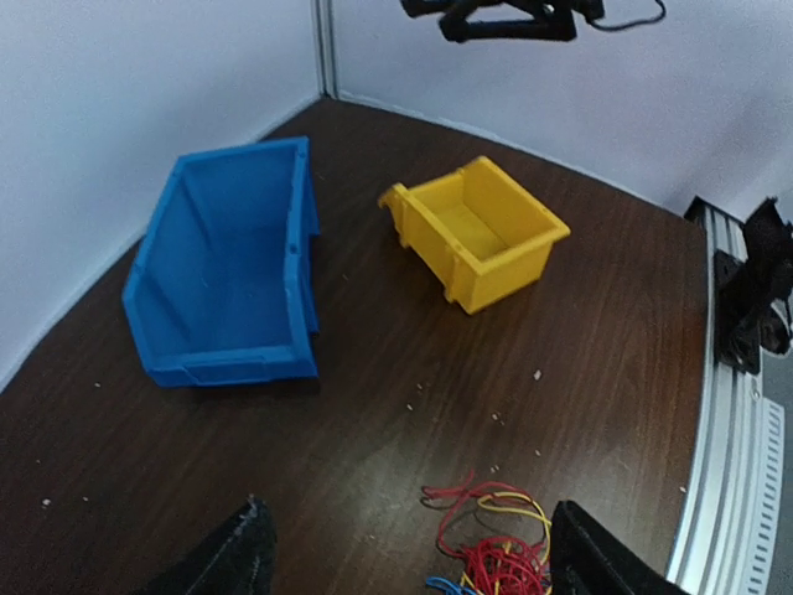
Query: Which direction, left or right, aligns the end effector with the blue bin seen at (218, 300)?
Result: Left.
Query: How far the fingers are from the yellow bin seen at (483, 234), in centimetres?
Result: Around 42.4 centimetres.
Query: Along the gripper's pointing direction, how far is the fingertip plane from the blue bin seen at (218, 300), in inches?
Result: Around 12.6 inches.
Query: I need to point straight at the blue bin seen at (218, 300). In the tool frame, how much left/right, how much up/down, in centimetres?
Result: Left: 20.6 centimetres, then down: 7.6 centimetres.
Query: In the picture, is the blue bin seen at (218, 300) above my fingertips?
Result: Yes.
